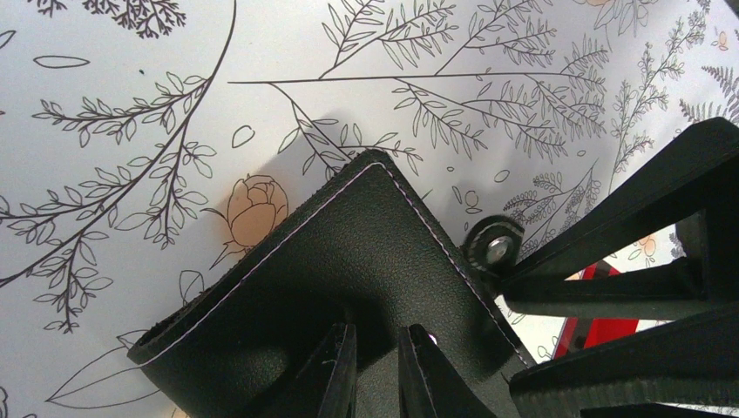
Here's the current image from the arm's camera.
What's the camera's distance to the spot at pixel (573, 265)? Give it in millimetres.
roughly 120 mm
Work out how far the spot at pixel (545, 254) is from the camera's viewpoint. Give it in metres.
roughly 0.121 m
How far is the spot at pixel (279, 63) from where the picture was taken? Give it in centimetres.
roughly 10.0 cm
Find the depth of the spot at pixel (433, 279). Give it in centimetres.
roughly 10.2 cm
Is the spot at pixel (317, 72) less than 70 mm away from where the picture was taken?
no
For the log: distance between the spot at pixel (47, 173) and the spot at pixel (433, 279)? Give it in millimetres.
roughly 93 mm
